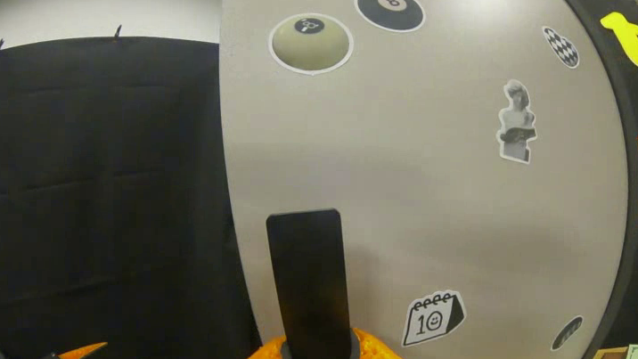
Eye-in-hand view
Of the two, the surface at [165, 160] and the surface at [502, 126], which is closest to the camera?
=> The surface at [502, 126].
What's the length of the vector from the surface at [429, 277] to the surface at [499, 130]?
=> 109 mm.
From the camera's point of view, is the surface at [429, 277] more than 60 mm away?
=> Yep.
